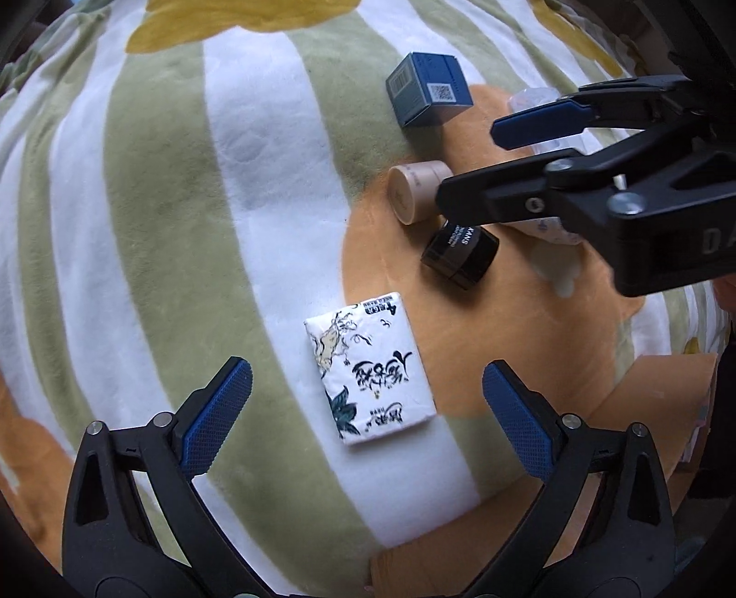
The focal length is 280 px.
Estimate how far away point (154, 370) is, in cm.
11.6
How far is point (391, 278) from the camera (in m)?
0.154
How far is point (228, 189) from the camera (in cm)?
13.8
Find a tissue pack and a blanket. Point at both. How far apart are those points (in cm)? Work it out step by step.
Tissue pack: at (370, 380), depth ≈ 11.9 cm
Blanket: at (138, 230), depth ≈ 11.6 cm
Difference in the image plane ≈ 14.6 cm
Depth difference = 11.9 - 11.6 = 0.3 cm
Total distance = sqrt(difference in the image plane^2 + depth difference^2) = sqrt(14.6^2 + 0.3^2) = 14.6 cm
